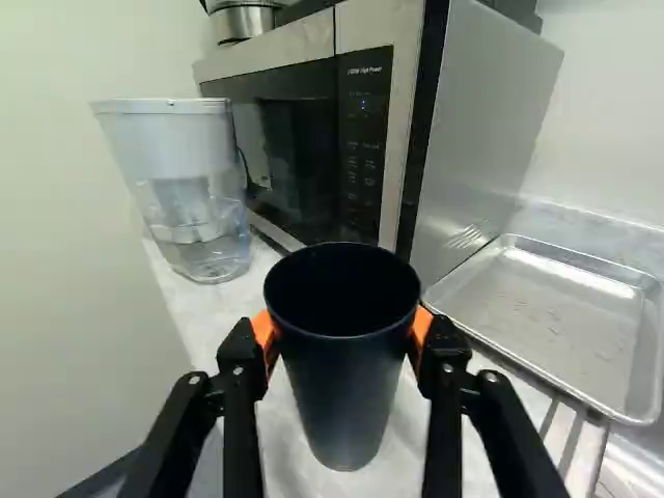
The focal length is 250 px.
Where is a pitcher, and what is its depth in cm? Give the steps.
Position in the image: (192, 171)
Endpoints: (159, 99), (196, 281)
Span in the image = sqrt((196 - 159)^2 + (281 - 99)^2) = 186 px
True span ≈ 25.5 cm
Distance = focal length * true span / span in the image = 250 * 25.5 / 186 = 34.3 cm
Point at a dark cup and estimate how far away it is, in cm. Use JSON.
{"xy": [349, 394], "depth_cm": 12.5}
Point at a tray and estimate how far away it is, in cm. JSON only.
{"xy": [550, 310], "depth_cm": 34.0}
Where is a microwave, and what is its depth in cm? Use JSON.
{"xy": [447, 135], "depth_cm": 21.6}
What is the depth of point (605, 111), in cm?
37.5
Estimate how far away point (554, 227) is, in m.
0.461
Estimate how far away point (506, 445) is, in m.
0.087
